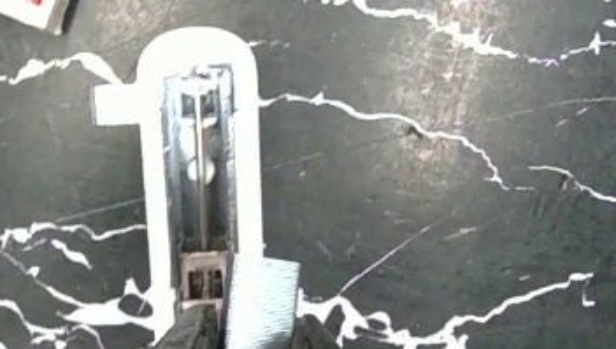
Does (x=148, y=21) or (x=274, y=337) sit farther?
(x=148, y=21)

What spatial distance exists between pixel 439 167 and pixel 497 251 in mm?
30

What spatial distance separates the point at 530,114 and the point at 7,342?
0.515 feet

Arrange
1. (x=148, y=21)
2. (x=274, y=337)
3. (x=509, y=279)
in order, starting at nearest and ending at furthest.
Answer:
(x=274, y=337)
(x=148, y=21)
(x=509, y=279)

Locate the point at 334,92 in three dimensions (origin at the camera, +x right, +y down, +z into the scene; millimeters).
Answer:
(7, -22, 204)

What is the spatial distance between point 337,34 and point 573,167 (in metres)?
0.076

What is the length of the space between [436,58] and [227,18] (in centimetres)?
5.6

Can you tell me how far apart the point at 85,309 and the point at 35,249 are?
2.1 centimetres

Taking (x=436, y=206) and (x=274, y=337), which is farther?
(x=436, y=206)

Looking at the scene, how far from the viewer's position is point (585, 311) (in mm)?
223

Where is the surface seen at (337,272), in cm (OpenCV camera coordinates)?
(0.8, 2.8, 21.2)

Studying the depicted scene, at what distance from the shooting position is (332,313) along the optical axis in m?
0.214

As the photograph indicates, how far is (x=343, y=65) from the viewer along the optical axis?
203mm

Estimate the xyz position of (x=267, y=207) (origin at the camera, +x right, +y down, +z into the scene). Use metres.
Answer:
(-0.011, 0.009, 0.207)

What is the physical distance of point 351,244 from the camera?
211 mm

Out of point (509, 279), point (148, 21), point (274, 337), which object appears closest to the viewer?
point (274, 337)

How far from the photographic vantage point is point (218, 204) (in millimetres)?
200

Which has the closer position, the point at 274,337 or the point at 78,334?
the point at 274,337

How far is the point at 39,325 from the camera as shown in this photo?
204mm

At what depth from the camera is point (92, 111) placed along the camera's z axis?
0.645ft

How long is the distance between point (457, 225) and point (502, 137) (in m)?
0.027

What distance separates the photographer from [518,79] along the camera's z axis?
210 mm

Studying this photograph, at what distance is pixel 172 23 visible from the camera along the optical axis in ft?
0.644
